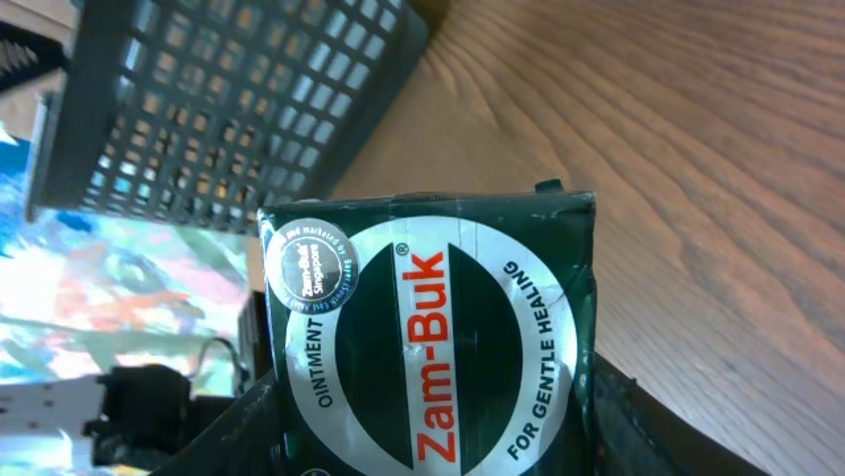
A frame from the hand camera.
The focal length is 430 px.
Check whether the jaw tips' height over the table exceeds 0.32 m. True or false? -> false
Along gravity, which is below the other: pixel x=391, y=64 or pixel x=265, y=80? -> pixel x=391, y=64
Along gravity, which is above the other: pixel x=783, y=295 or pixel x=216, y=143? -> pixel x=216, y=143
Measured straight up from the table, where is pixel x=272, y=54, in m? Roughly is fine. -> 0.14
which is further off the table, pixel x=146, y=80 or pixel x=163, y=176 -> pixel x=146, y=80
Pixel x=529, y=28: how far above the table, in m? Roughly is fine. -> 0.00
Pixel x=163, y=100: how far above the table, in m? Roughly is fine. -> 0.20
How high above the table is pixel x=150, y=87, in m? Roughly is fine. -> 0.22
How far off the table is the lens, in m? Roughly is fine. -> 0.21
